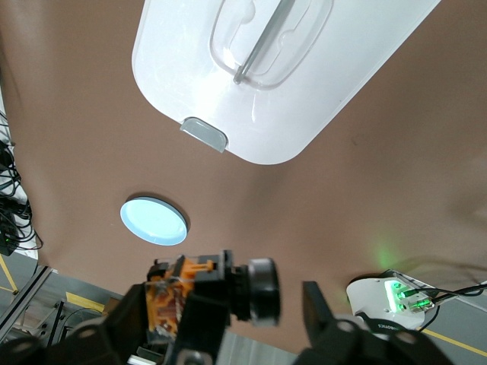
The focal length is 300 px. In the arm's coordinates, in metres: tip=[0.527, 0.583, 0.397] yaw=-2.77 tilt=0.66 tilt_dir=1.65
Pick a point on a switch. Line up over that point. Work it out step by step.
Switch: at (179, 292)
Going straight down, the gripper lands at: (278, 95)
Offset right in the image ≈ -0.016 m
Offset up in the image ≈ 0.025 m (as if seen from straight overhead; perspective puts the point's pixel below the landing spot)
Image right, in the arm's axes = (cos(yaw), sin(yaw)) = (cos(-2.77), sin(-2.77)) = (-0.932, -0.363)
Image up, in the arm's axes = (-sin(yaw), cos(yaw)) = (0.363, -0.932)
Move = offset right * image right + offset up * image up = -0.016 * (-0.932, -0.363) + 0.025 * (0.363, -0.932) = (0.024, -0.017) m
New position = tip + move = (0.527, 0.583) + (0.024, -0.017) = (0.551, 0.566) m
Distance to move = sqrt(0.024^2 + (-0.017)^2) = 0.029 m
Lined up before the move (within 0.02 m)? 0.029 >= 0.02, so no
